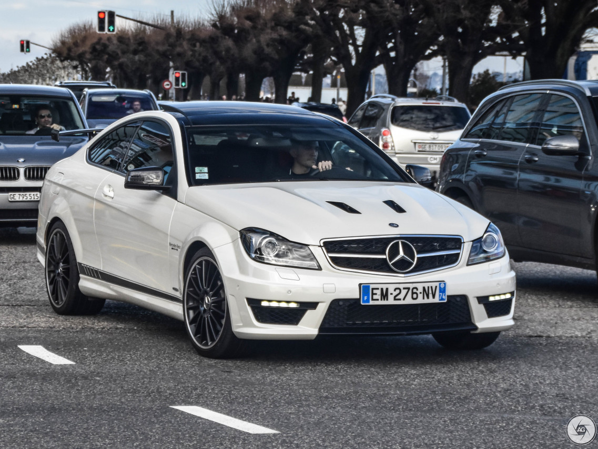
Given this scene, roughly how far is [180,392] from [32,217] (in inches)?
297

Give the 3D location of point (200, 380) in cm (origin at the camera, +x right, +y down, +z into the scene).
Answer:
(-51, 81, 591)

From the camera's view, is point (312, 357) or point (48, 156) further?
point (48, 156)

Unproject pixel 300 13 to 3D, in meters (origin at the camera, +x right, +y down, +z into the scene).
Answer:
(0.08, -10.08, 54.38)

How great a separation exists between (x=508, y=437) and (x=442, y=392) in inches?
35.2

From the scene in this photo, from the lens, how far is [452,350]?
6.90 m

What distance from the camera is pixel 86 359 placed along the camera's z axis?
6.50m

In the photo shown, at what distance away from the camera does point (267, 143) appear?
720 cm

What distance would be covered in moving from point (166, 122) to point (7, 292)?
8.61ft

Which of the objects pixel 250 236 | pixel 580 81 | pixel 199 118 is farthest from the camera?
pixel 580 81

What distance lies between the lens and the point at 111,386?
578 cm

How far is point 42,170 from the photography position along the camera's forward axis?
12732mm

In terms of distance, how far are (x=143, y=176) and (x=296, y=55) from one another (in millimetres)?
64680

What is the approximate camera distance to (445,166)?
11.0 metres

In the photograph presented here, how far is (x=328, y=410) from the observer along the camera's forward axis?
526cm

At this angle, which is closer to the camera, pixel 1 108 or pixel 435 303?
pixel 435 303

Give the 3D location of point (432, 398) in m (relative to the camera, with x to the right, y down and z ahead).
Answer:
(0.65, 0.85, 5.55)

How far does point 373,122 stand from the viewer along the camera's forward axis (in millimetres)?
21740

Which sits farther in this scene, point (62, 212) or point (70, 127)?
point (70, 127)

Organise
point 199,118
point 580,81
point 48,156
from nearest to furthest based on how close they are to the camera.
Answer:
point 199,118 < point 580,81 < point 48,156

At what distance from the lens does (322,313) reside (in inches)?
236

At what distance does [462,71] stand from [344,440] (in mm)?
35628

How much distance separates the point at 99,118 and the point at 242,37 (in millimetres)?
51937
